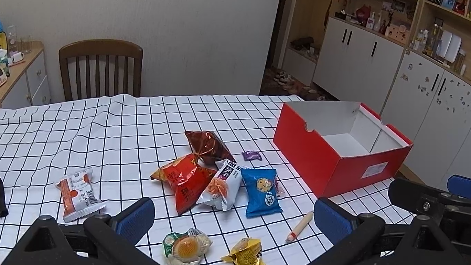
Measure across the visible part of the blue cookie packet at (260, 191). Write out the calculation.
Physical span ≈ 8.0 cm
Opposite edges: (257, 168), (264, 215)
Span in pixels = √((264 − 257)² + (215 − 168)²) = 48 px
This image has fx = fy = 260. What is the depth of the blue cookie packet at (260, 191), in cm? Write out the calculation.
Distance from the camera = focal length × physical span ÷ span in pixels = 260 × 8.0 ÷ 48 = 43.3 cm
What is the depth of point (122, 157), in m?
0.468
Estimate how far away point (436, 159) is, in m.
1.500
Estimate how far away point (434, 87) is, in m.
1.463
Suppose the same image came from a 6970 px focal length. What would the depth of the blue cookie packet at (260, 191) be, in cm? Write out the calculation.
Distance from the camera = focal length × physical span ÷ span in pixels = 6970 × 8.0 ÷ 48 = 1161.7 cm
